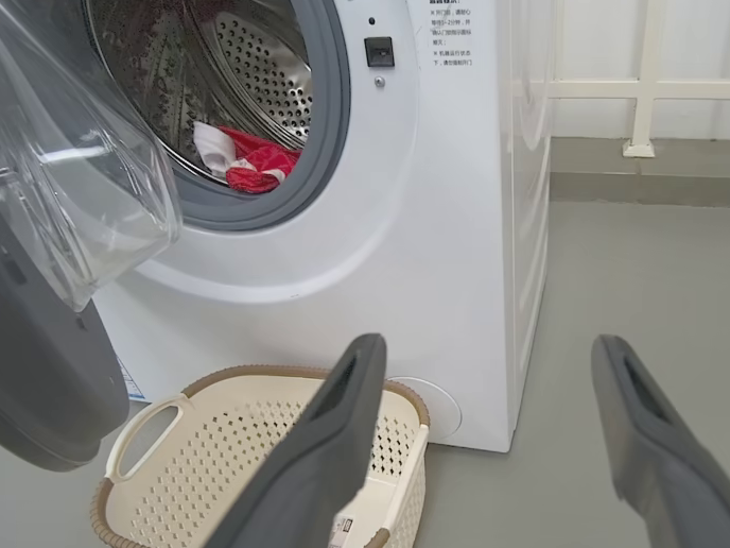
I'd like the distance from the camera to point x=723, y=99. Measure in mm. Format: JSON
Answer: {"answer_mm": 1101}
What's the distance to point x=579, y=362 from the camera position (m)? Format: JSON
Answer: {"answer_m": 0.713}
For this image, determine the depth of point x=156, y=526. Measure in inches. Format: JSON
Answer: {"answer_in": 22.2}
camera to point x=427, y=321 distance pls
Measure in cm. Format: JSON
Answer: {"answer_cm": 52.0}
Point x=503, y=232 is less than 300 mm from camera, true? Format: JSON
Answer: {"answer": false}
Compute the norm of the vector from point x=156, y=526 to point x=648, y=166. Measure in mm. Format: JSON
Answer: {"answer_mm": 1121}
